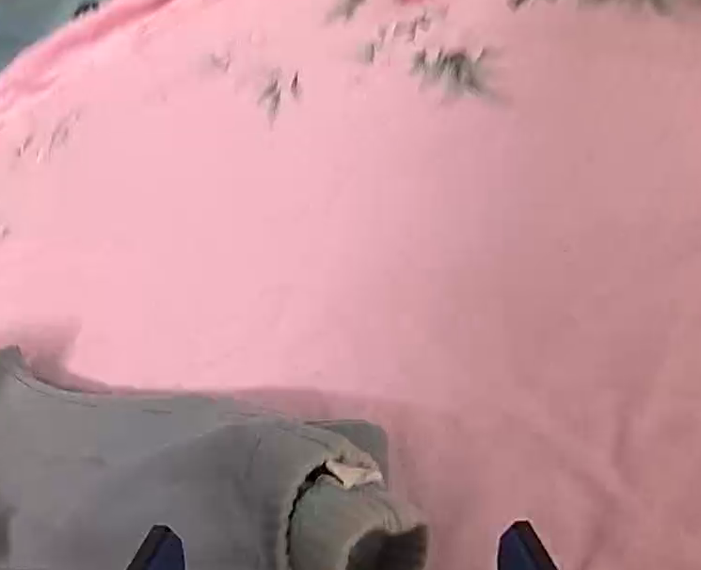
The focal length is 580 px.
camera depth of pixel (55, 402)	9.4 inches
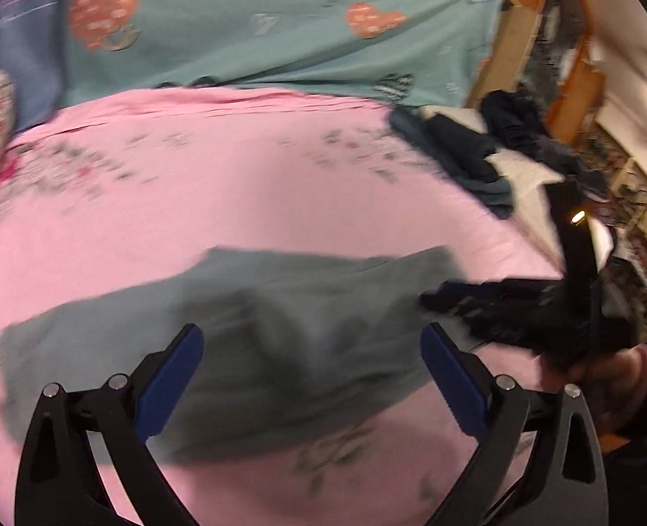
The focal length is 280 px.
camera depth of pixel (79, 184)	9.4 inches
